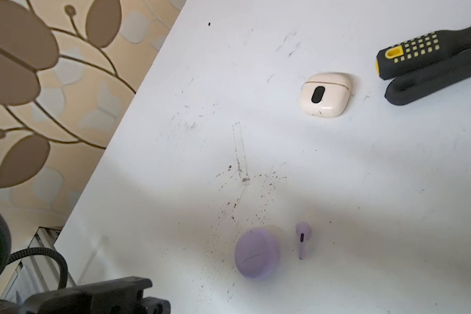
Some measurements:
quick check: the cream-white case or the black-and-yellow screwdriver closer to cam? Reply in plain English.
Answer: The nearer one is the black-and-yellow screwdriver.
i wonder if the cream-white case is wider than 0.8in
Answer: yes
Any idea how far the cream-white case at (327, 88) is from the black-and-yellow screwdriver at (438, 45)? Reply in plain English.
Answer: Just about 4in.
